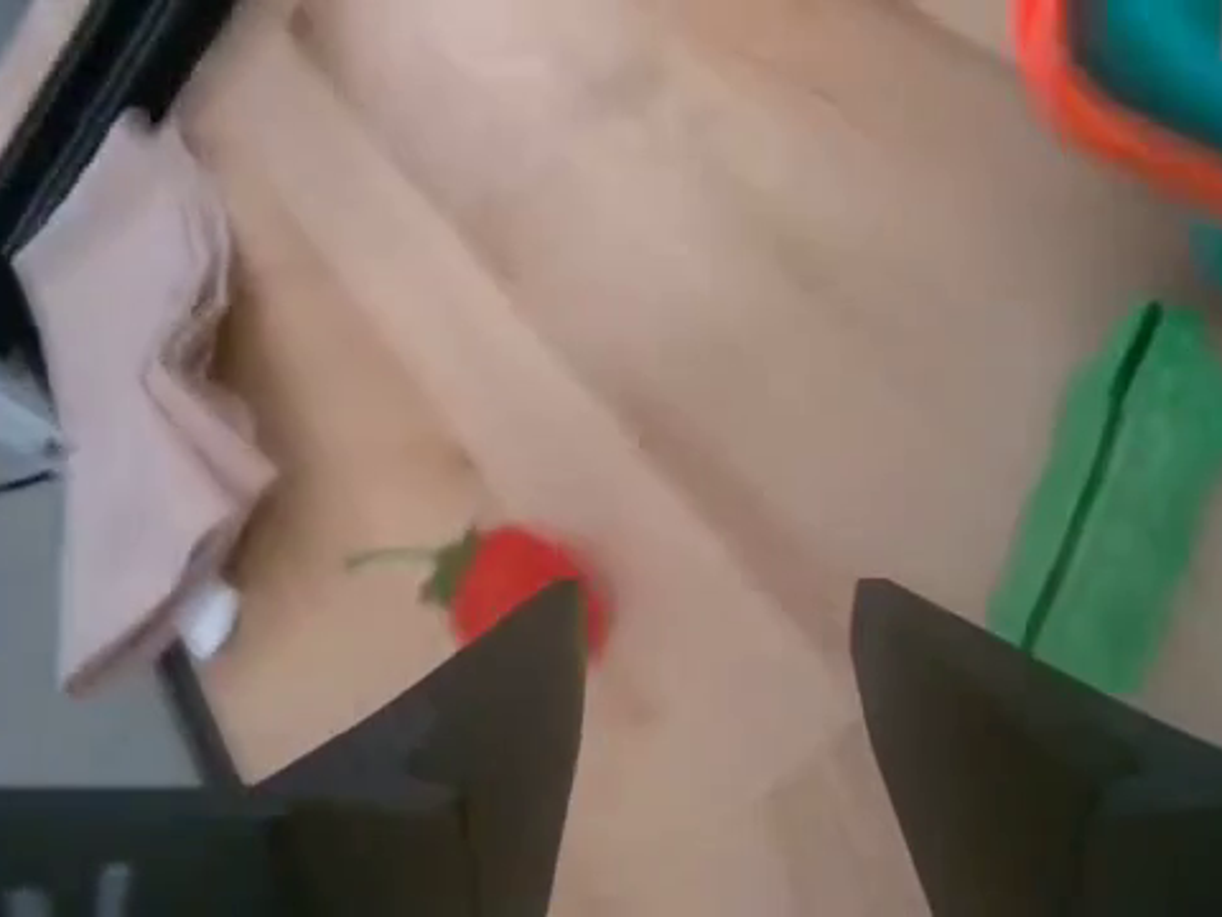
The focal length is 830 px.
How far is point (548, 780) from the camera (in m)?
0.081
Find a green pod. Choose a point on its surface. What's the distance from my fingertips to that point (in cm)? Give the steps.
Where the fingertips would meet: pixel (733, 604), depth: about 10.9 cm
Green pod: pixel (1149, 424), depth: about 16.2 cm
Ahead = object depth - fingertip depth = 16.2 - 10.9 = 5.3 cm
Right of the fingertips: about 8.8 cm
Down from the fingertips: about -2.6 cm
Total distance = sqrt(ahead^2 + right^2 + down^2) = sqrt(5.3^2 + 8.8^2 + (-2.6)^2) = 10.6 cm
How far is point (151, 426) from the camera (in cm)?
29.3
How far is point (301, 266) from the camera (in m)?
0.334
